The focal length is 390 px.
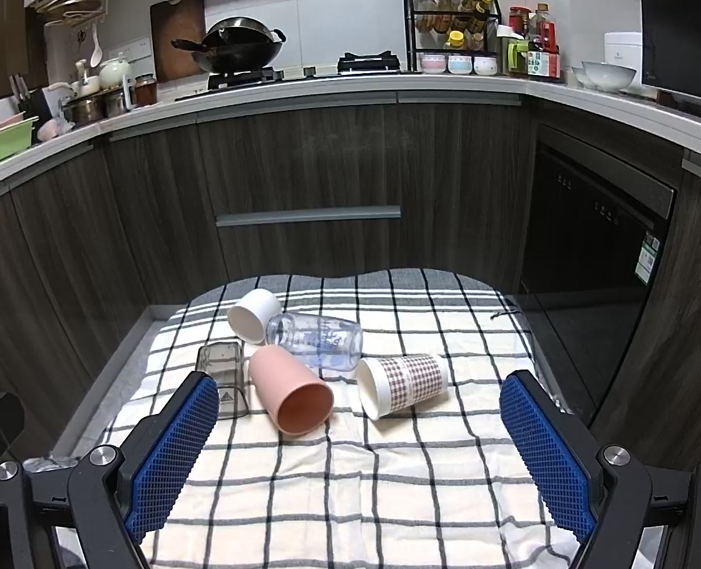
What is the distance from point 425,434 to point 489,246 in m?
0.910

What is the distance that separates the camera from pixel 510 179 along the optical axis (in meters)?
1.068

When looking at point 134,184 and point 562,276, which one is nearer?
point 562,276

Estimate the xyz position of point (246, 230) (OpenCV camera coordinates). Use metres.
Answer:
(-0.336, -0.174, 1.216)

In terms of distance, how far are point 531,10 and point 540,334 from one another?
1.187m

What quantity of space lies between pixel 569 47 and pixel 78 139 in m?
1.552

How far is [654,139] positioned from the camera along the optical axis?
0.456 metres

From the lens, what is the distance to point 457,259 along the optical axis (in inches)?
48.33

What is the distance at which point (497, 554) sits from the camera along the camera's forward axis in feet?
0.906

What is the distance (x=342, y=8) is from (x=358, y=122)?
0.720m

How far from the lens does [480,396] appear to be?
0.454 metres

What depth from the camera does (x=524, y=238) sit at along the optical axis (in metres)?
1.156

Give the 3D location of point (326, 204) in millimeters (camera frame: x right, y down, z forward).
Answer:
(-74, -242, 1159)

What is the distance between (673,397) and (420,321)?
0.456 metres

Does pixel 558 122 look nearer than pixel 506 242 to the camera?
Yes

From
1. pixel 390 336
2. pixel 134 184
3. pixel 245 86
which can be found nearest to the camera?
pixel 390 336

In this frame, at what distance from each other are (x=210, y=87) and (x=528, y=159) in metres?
1.083

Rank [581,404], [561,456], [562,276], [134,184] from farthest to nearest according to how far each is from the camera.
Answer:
[134,184] → [562,276] → [581,404] → [561,456]

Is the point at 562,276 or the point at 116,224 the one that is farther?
the point at 116,224

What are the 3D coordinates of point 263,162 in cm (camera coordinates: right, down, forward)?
(-26.2, -36.3, 109.2)

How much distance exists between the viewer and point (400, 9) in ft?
4.166

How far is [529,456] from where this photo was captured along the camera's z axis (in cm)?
9.0

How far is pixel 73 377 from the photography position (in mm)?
936
